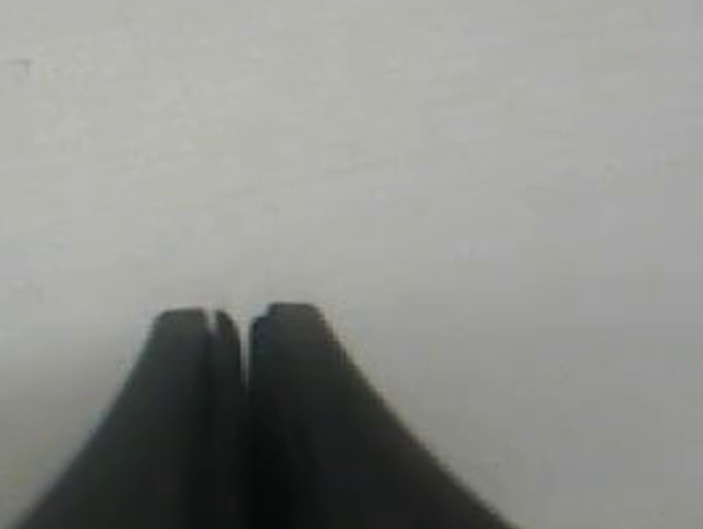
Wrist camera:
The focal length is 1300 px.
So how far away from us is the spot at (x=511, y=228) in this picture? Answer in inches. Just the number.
9.9
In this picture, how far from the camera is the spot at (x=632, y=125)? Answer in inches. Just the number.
10.1
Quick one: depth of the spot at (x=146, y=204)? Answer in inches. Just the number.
9.5
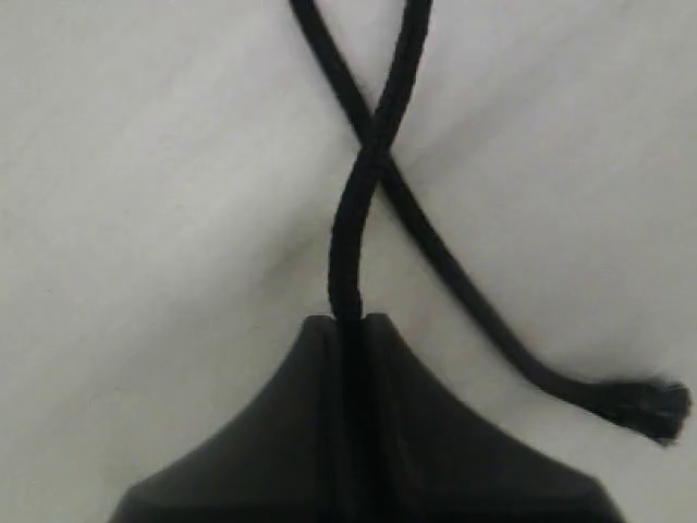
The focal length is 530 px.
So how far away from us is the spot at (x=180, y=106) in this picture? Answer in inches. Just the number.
6.2
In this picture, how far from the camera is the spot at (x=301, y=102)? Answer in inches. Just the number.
6.1
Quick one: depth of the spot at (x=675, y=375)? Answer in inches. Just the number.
6.5
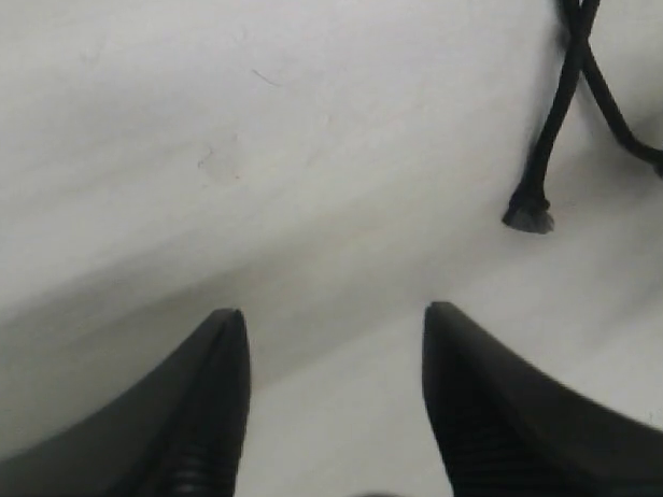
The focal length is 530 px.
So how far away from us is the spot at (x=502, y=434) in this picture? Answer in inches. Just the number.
2.9
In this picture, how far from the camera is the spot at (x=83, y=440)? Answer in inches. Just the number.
2.6
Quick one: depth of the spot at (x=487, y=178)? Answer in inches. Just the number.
9.1
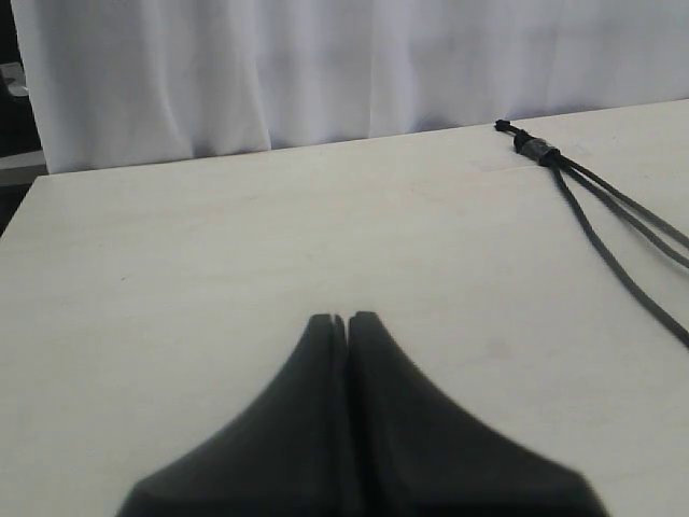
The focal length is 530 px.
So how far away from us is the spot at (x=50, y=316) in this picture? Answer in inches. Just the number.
16.6
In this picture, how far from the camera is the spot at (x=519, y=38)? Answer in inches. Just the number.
26.3
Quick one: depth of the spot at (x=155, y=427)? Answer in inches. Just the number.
12.9
